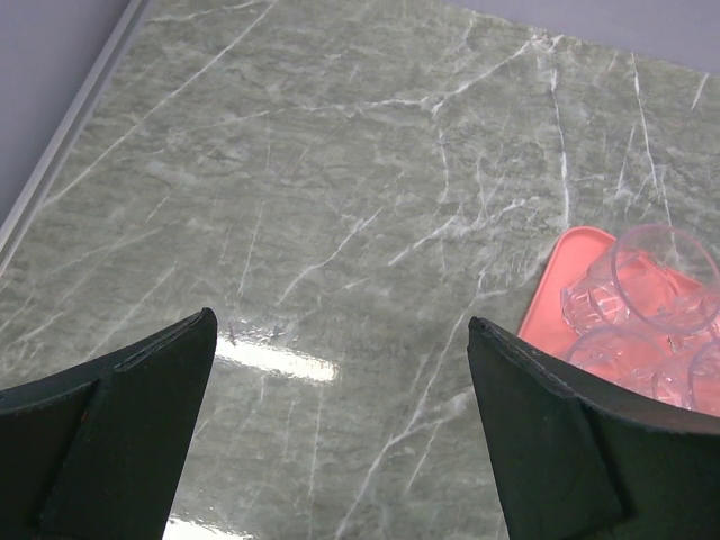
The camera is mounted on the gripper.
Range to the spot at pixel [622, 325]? 388mm.
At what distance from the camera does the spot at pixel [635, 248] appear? 379mm.
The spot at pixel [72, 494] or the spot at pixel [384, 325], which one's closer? The spot at pixel [72, 494].
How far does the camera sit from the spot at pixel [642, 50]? 512mm.
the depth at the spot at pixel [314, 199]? 409mm.
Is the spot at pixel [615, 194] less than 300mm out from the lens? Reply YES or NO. NO.
